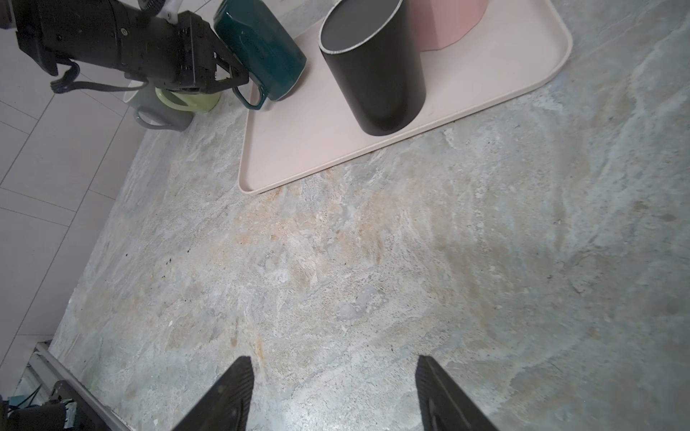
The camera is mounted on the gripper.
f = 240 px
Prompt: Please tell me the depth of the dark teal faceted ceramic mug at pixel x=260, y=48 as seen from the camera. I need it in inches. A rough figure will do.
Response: Roughly 13 in from the viewpoint.

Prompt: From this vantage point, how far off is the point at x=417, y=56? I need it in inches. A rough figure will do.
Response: Roughly 9 in from the viewpoint.

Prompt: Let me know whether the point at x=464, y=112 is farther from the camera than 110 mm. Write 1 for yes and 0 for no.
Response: 1

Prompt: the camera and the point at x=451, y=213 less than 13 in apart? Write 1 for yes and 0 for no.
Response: 1

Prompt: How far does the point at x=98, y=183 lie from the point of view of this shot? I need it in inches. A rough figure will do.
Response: Approximately 26 in.

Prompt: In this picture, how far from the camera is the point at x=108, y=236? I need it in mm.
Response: It's 578 mm away.

